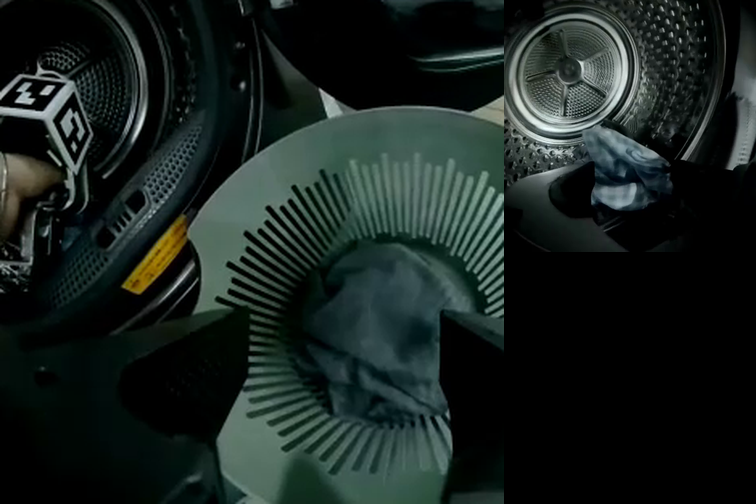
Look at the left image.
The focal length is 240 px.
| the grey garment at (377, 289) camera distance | 28 cm |
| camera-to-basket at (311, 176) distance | 28 cm |
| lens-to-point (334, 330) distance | 27 cm |
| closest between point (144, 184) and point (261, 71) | Point (261, 71) |
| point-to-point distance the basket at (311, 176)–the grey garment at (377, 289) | 17 cm |
